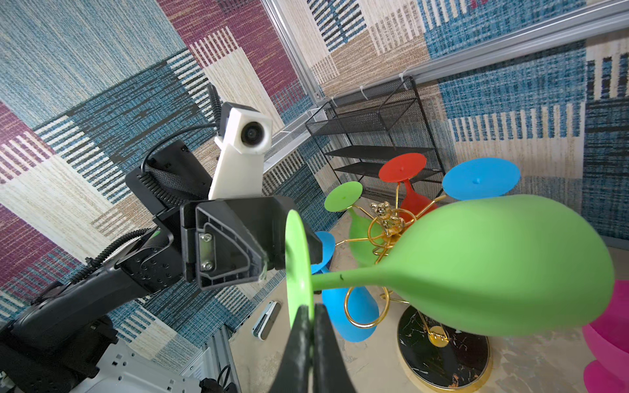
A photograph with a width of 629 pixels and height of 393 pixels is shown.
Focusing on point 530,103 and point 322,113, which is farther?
point 322,113

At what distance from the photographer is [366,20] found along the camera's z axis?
0.516 metres

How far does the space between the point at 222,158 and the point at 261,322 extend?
614 millimetres

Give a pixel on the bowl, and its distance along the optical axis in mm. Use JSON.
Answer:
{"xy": [493, 269], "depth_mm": 110}

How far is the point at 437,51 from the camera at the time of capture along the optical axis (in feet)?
1.490

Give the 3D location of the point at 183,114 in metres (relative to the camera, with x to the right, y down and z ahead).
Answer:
(-0.366, -0.214, 0.638)

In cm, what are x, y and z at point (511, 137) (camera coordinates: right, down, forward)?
(41.6, -11.0, 45.8)

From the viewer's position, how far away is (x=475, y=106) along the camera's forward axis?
0.472m

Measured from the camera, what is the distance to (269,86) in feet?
2.460

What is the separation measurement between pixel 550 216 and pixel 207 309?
87.0 cm

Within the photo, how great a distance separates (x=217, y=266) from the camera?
169mm

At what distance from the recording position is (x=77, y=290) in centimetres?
25.0

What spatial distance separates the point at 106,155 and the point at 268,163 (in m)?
0.414

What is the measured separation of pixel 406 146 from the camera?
67.6 cm

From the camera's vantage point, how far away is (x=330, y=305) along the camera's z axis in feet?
1.140

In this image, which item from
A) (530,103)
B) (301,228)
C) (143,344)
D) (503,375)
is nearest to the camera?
(301,228)

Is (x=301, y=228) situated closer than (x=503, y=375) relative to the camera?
Yes

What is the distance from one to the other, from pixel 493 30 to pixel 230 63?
645 millimetres
